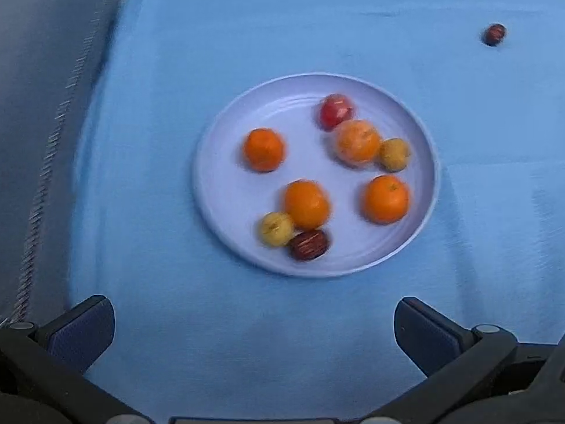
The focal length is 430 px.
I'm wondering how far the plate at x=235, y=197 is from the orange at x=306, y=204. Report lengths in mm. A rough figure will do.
about 65 mm
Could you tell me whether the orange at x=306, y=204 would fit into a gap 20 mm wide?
no
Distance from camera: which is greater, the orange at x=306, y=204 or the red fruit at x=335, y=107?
the red fruit
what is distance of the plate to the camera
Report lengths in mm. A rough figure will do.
about 355 mm
